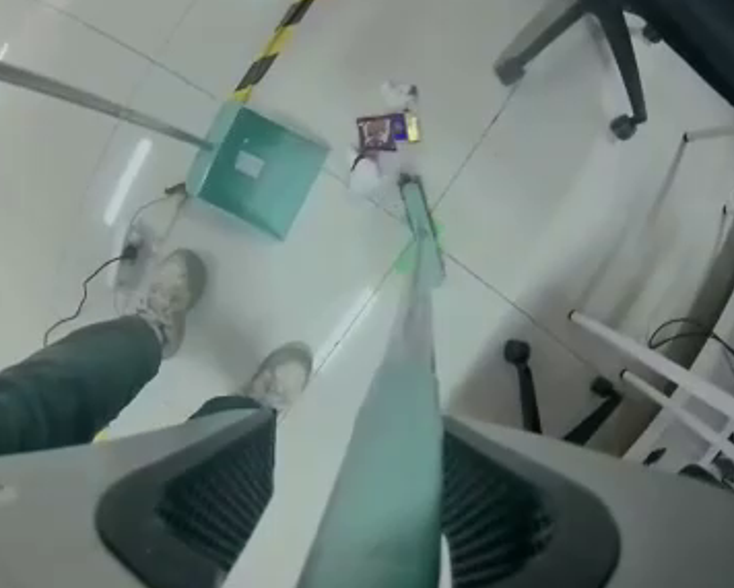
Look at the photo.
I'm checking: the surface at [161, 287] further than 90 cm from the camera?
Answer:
no
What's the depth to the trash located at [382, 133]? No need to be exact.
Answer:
Somewhere near 63 cm.
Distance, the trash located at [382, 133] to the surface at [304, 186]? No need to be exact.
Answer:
21 cm or so.
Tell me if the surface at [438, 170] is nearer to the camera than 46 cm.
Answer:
no
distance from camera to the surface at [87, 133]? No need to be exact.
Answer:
Somewhere near 60 cm.
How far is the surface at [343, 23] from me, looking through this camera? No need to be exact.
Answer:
Looks like 57 cm.
